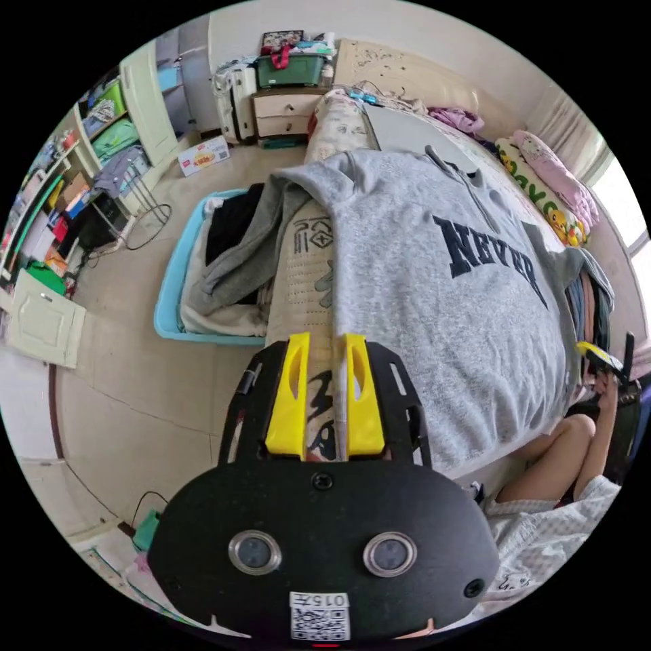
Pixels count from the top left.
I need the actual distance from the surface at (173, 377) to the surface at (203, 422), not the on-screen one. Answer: 259 millimeters
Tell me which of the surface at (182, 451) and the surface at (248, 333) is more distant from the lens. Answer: The surface at (182, 451)
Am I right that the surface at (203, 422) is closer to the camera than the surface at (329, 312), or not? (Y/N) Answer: N
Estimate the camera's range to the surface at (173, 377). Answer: 695 millimeters
